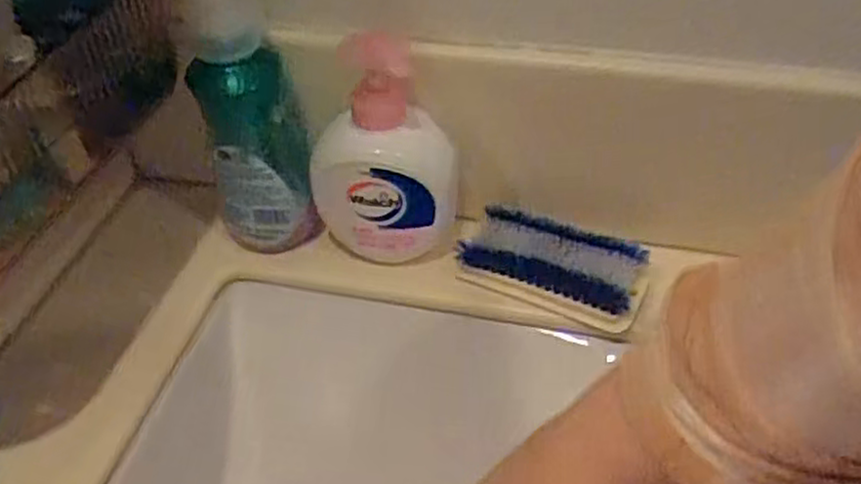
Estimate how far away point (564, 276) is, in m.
0.54
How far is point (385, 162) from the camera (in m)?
0.51
